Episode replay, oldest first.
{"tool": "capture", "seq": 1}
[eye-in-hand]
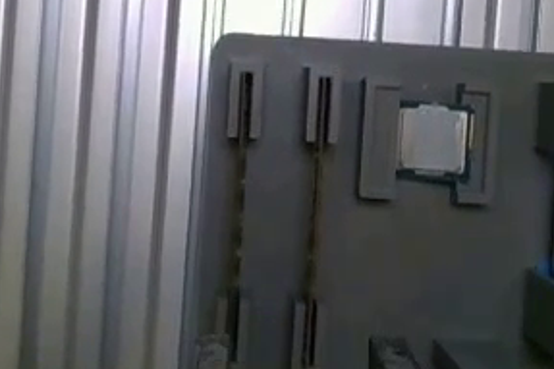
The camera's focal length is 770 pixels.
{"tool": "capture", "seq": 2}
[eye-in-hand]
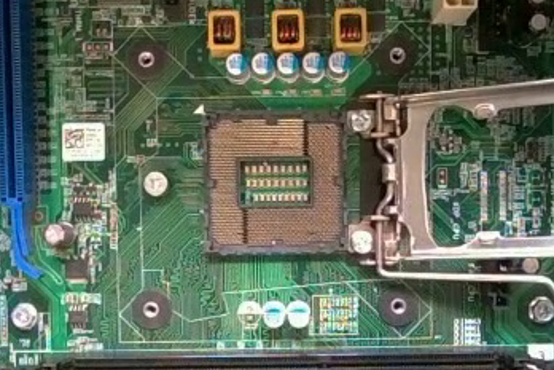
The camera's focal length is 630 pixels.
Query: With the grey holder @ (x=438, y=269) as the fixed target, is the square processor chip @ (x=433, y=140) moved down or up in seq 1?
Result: Down.
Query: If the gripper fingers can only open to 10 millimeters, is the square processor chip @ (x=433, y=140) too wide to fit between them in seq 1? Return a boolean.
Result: True
